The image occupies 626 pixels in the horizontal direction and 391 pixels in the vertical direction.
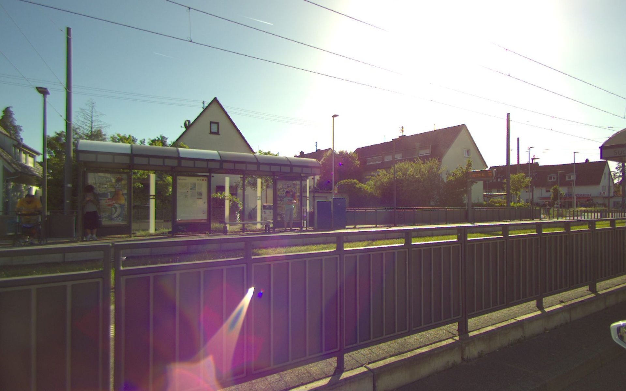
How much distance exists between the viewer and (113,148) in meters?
9.76

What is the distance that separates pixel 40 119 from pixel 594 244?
557 inches

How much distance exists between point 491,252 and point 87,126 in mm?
31780

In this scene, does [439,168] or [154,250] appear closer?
[154,250]

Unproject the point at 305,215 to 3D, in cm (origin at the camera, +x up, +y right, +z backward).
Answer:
(-78, -43, -1442)

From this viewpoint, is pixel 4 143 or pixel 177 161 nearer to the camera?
pixel 177 161

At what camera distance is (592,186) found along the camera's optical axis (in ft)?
229

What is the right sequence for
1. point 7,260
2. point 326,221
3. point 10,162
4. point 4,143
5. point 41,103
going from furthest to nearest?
point 4,143, point 10,162, point 326,221, point 41,103, point 7,260

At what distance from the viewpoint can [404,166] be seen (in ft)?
110

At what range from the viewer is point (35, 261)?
783 centimetres

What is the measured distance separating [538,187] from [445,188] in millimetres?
59563

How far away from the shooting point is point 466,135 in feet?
148

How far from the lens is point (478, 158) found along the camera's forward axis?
46.8 m

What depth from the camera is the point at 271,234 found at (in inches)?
441

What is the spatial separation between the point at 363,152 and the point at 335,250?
164 feet

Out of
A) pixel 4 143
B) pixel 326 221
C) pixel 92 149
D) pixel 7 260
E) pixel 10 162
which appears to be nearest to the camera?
pixel 7 260

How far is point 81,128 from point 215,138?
1013cm

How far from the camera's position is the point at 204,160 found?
11.1m

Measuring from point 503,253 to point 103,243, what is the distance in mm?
9485

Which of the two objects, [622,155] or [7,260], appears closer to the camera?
[7,260]

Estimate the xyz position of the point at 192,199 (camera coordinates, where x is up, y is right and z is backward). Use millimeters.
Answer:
(-47, -4788, -12524)

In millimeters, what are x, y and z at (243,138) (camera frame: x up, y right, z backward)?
(5010, -6370, -28418)

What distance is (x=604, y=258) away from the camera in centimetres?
484
